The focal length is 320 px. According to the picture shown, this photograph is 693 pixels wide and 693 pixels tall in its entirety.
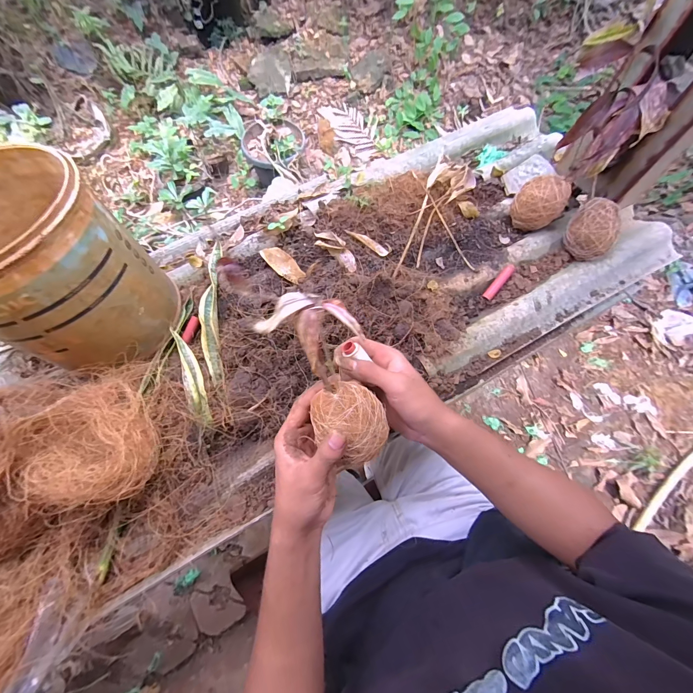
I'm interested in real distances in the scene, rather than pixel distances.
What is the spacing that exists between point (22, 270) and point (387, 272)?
369 mm

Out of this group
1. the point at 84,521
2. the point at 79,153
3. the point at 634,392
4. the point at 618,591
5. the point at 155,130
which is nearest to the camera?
the point at 618,591

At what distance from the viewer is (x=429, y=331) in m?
0.41

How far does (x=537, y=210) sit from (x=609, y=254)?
0.12 meters

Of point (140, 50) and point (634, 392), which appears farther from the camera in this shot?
point (140, 50)

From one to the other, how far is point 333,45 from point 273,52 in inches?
15.34

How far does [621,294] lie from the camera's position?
0.46m

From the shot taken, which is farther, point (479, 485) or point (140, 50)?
point (140, 50)

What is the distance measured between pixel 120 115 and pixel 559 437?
2.80 meters

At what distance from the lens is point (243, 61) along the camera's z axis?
2.15 meters

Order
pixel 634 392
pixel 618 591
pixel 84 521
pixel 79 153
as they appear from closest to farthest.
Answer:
pixel 618 591, pixel 84 521, pixel 634 392, pixel 79 153

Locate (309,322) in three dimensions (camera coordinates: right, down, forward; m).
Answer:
(-0.027, -0.017, 0.229)

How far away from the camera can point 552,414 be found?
106.1cm

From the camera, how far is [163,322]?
1.342 feet

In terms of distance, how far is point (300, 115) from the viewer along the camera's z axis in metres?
2.04

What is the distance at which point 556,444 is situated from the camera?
1.02 metres

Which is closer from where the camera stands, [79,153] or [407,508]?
[407,508]

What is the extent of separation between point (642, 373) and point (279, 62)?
256.6 centimetres

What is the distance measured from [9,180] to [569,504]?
0.68m

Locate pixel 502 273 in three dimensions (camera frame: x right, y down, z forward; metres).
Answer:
(0.216, -0.101, 0.444)

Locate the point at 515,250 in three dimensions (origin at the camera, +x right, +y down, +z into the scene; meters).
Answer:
(0.244, -0.138, 0.461)

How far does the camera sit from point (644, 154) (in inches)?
15.50

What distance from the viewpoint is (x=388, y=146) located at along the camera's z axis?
1.89 metres
